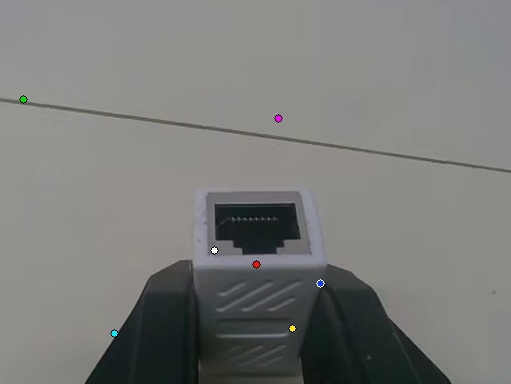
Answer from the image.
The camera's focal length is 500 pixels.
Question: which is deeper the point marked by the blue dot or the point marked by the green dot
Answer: The point marked by the green dot is deeper.

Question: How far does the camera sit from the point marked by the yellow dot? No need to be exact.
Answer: It's about 85 mm away.

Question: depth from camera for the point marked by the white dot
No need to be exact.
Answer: It's roughly 77 mm from the lens.

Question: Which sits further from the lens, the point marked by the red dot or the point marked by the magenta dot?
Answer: The point marked by the magenta dot, it's more distant.

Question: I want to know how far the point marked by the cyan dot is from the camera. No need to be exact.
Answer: Estimated at 93 mm.

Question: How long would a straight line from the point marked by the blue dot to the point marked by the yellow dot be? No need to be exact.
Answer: It's about 11 mm.

